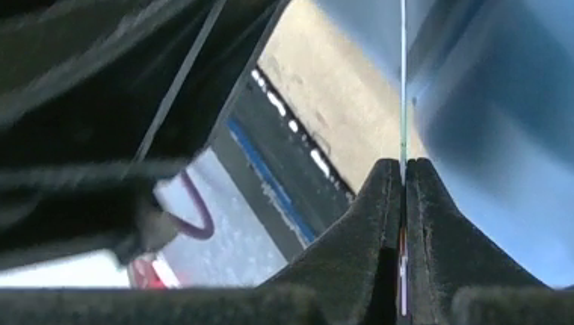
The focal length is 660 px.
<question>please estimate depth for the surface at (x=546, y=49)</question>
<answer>0.130 m</answer>
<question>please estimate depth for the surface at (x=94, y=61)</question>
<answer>0.138 m</answer>
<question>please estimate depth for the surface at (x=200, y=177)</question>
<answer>0.472 m</answer>
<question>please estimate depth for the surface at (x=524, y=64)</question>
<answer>0.138 m</answer>
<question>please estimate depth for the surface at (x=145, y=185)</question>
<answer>0.183 m</answer>
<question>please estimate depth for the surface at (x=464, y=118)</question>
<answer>0.167 m</answer>
